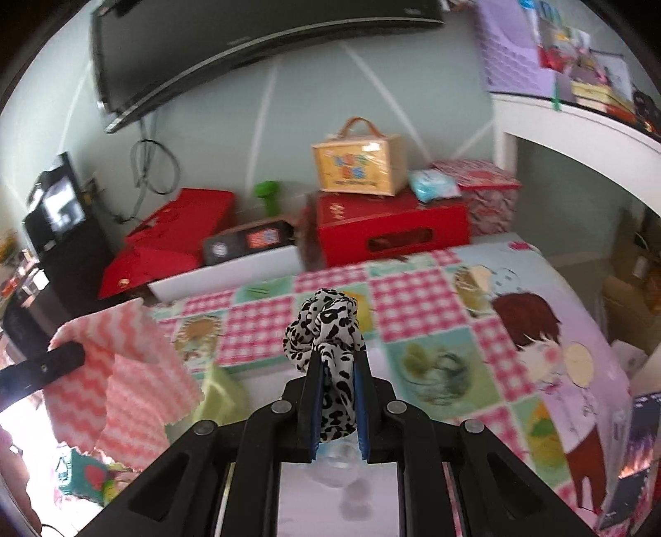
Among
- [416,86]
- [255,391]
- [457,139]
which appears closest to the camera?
[255,391]

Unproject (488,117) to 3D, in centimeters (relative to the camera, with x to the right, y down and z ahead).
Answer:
(46.5, -52.6, 52.5)

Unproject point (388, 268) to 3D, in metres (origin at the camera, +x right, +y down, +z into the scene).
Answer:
(0.090, -0.039, 0.421)

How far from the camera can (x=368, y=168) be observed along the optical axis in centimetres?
51.8

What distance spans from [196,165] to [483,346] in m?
0.834

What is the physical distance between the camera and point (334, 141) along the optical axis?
0.520m

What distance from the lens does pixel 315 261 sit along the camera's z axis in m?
0.554

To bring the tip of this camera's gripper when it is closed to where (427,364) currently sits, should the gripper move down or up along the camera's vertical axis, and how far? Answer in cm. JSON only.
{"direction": "down", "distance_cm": 5.0}

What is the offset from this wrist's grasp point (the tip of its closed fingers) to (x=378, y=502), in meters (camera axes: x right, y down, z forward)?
(0.039, 0.159, 0.042)

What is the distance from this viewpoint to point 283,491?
193 millimetres

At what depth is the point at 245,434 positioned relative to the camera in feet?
0.202

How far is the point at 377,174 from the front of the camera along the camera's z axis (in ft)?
1.683

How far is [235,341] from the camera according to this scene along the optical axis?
14.47 inches

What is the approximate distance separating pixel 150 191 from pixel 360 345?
0.892 metres

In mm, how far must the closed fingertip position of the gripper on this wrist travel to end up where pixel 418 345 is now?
204

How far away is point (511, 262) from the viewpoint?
362 mm

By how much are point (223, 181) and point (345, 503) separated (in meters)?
0.800

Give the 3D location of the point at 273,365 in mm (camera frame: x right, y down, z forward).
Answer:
(-76, 93, 302)

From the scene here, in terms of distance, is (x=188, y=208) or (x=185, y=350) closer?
(x=185, y=350)

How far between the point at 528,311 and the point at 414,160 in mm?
544

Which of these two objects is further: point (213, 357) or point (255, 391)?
point (213, 357)

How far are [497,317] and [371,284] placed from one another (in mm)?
200

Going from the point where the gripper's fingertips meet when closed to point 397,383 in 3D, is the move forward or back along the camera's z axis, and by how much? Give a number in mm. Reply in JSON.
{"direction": "forward", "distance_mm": 140}

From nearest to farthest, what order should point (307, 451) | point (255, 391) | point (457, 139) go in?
point (307, 451)
point (255, 391)
point (457, 139)

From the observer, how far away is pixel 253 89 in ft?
1.637

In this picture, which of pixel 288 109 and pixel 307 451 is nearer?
pixel 307 451

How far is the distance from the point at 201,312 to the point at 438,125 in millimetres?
762
